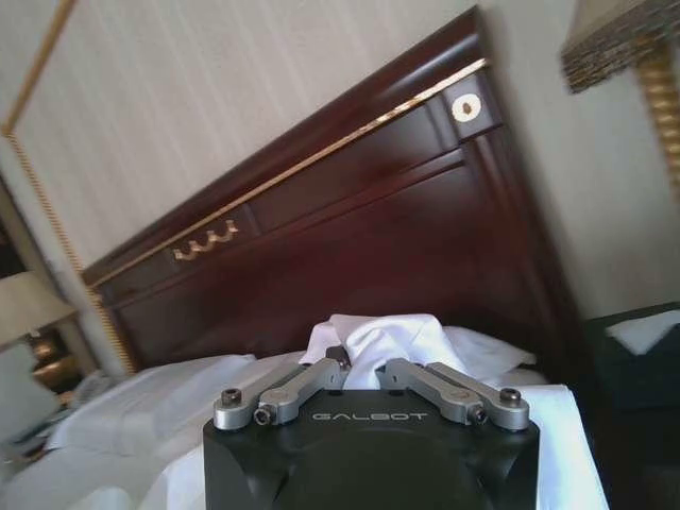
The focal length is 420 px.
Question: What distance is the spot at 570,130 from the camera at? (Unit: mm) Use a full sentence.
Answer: The spot at 570,130 sits 838 mm from the camera.

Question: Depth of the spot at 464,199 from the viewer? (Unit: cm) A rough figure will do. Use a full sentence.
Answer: Along the camera's viewing axis, the spot at 464,199 is 81 cm out.

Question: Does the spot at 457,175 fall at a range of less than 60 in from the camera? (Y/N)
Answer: Y.

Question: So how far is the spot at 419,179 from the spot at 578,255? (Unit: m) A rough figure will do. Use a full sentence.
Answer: As the crow flies, the spot at 419,179 to the spot at 578,255 is 0.40 m.

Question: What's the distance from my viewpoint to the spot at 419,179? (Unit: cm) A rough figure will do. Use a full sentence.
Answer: In this image, the depth of the spot at 419,179 is roughly 85 cm.

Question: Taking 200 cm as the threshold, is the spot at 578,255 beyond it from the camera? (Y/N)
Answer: N.

